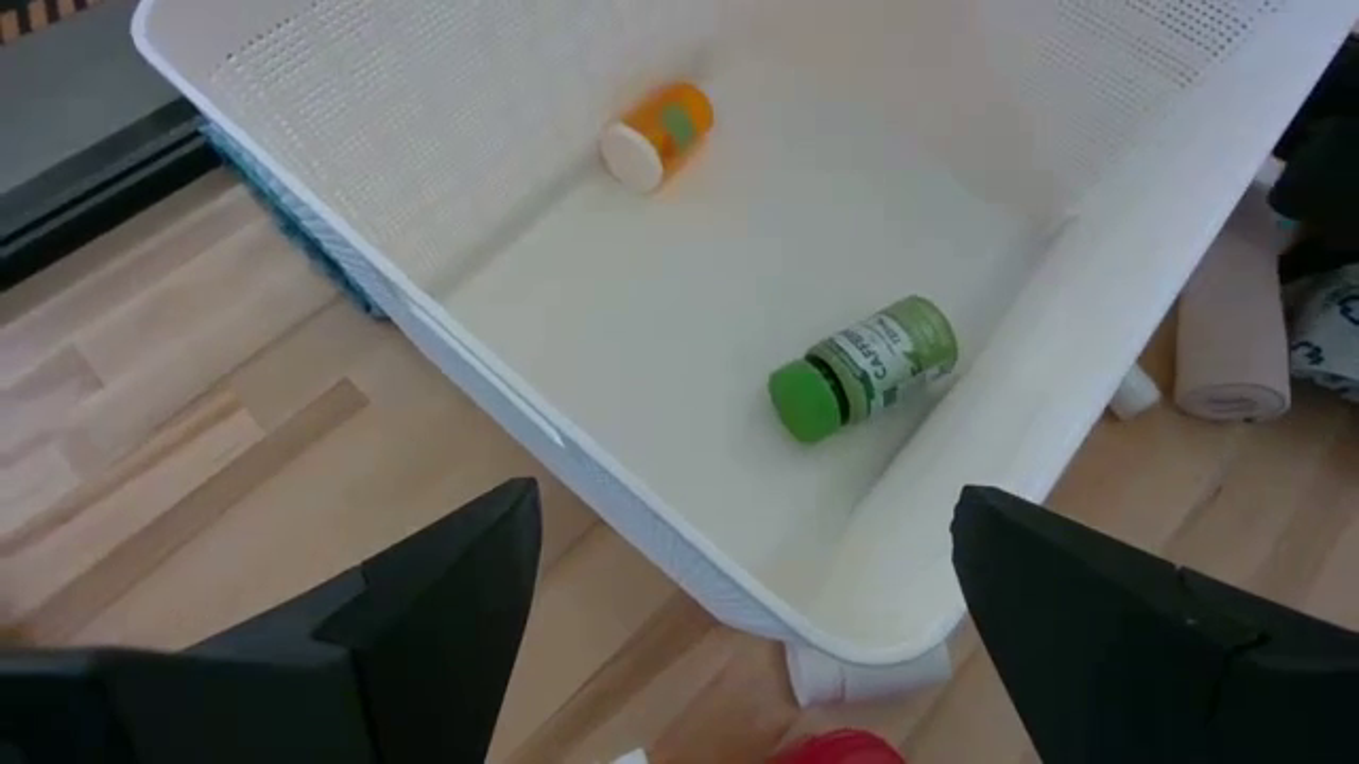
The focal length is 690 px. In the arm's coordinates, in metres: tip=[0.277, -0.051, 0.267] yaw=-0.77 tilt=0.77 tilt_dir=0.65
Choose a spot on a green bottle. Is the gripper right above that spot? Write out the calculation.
Green bottle: pixel (863, 370)
Spot straight below the gripper: (632, 633)
Error right in the image ~ 0.112 m
Error up in the image ~ 0.127 m
Image right, in the arm's axes = (cos(yaw), sin(yaw)) = (cos(-0.77), sin(-0.77)) = (0.718, -0.696)
Image up, in the arm's axes = (-sin(yaw), cos(yaw)) = (0.696, 0.718)
Move = error right * image right + error up * image up = 0.112 * (0.718, -0.696) + 0.127 * (0.696, 0.718) = (0.169, 0.013) m
New position = tip + move = (0.277, -0.051) + (0.169, 0.013) = (0.446, -0.038) m
Length of the move = sqrt(0.169**2 + 0.013**2) = 0.169 m
Lined up (within 0.02 m)? 0.169 >= 0.02, so no
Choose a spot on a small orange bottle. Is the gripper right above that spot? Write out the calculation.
Small orange bottle: pixel (652, 134)
Spot straight below the gripper: (632, 633)
Error right in the image ~ 0.000 m
Error up in the image ~ 0.289 m
Image right, in the arm's axes = (cos(yaw), sin(yaw)) = (cos(-0.77), sin(-0.77)) = (0.718, -0.696)
Image up, in the arm's axes = (-sin(yaw), cos(yaw)) = (0.696, 0.718)
Move = error right * image right + error up * image up = 0.000 * (0.718, -0.696) + 0.289 * (0.696, 0.718) = (0.201, 0.208) m
New position = tip + move = (0.277, -0.051) + (0.201, 0.208) = (0.478, 0.157) m
Length of the move = sqrt(0.201**2 + 0.208**2) = 0.289 m
Lined up (within 0.02 m)? 0.289 >= 0.02, so no
